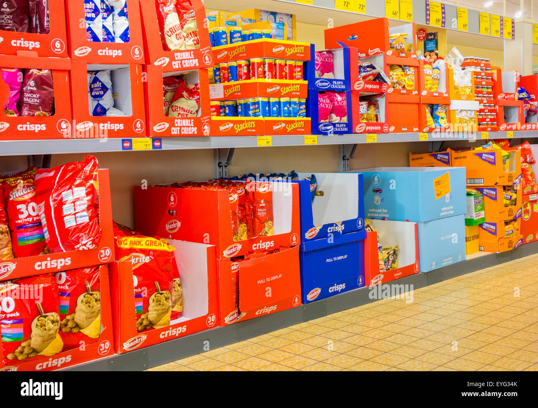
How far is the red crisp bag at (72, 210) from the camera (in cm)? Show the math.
Opposite edges: (67, 163), (67, 251)
Physical size ≈ 33.5 cm
Size in the image = 251 - 163 = 88 px
Focal length ≈ 560 px
Distance from the camera = focal length · physical size / size in the image = 560 · 33.5 / 88 = 213.2 cm
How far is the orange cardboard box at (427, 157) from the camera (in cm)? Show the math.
Opposite edges: (409, 159), (450, 157)
Physical size ≈ 35.9 cm
Size in the image = √((450 - 409)² + (159 - 157)²) = 41 px
Distance from the camera = focal length · physical size / size in the image = 560 · 35.9 / 41 = 490.3 cm
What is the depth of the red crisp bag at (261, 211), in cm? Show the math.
Opposite edges: (258, 179), (260, 236)
Physical size ≈ 30.0 cm
Size in the image = √((260 - 258)² + (236 - 179)²) = 57 px
Distance from the camera = focal length · physical size / size in the image = 560 · 30.0 / 57 = 294.7 cm
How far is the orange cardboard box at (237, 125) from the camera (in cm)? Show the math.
Opposite edges: (210, 126), (264, 126)
Physical size ≈ 27.3 cm
Size in the image = 264 - 210 = 54 px
Distance from the camera = focal length · physical size / size in the image = 560 · 27.3 / 54 = 283.1 cm
